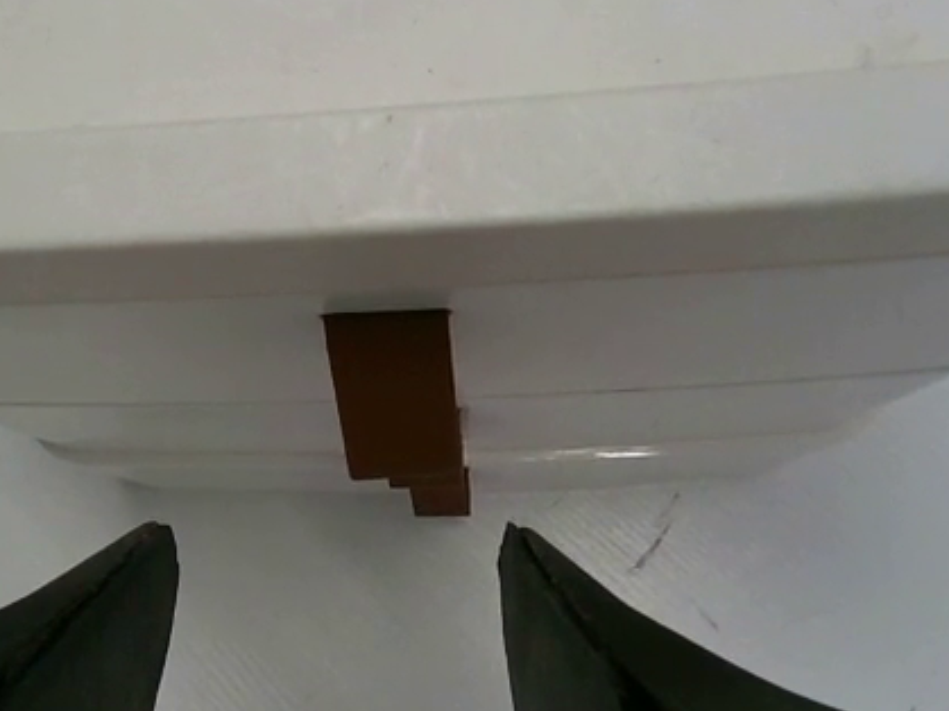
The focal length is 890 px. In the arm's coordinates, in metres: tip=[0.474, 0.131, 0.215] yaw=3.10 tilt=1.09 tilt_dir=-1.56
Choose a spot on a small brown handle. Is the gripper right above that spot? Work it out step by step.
Small brown handle: pixel (392, 392)
Spot straight below the gripper: (412, 595)
Gap right in the picture ~ 0.010 m, after correcting for the viewing angle (in raw pixels, the point is left of the landing spot)
Gap up in the picture ~ 0.024 m
Picture right, in the arm's axes = (cos(yaw), sin(yaw)) = (cos(3.10), sin(3.10)) = (-0.999, 0.042)
Picture up, in the arm's axes = (-sin(yaw), cos(yaw)) = (-0.042, -0.999)
Move = gap right * picture right + gap up * picture up = 0.010 * (-0.999, 0.042) + 0.024 * (-0.042, -0.999) = (-0.011, -0.024) m
Goal = tip + move = (0.474, 0.131) + (-0.011, -0.024) = (0.463, 0.107) m
Distance to move = sqrt((-0.011)**2 + (-0.024)**2) = 0.026 m
Lined up (within 0.02 m)? 0.026 >= 0.02, so no
